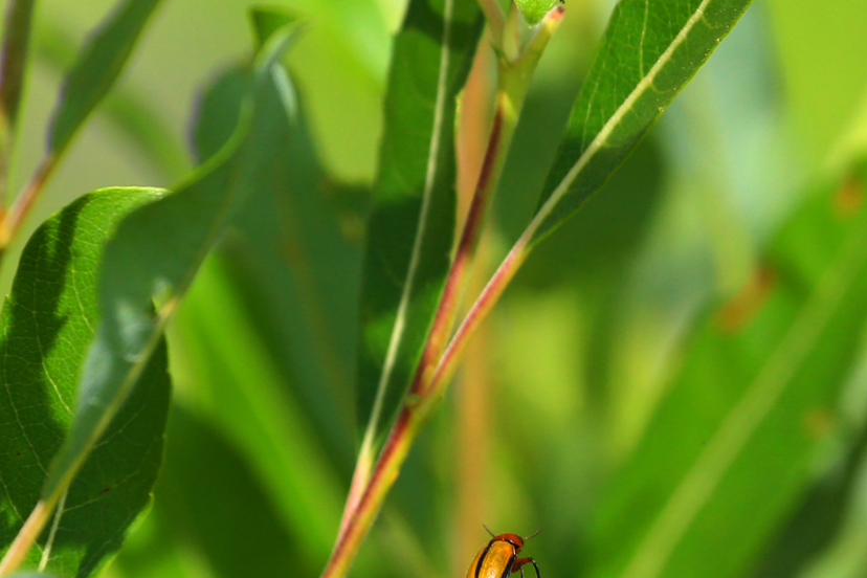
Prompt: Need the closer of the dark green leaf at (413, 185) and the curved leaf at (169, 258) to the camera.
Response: The curved leaf

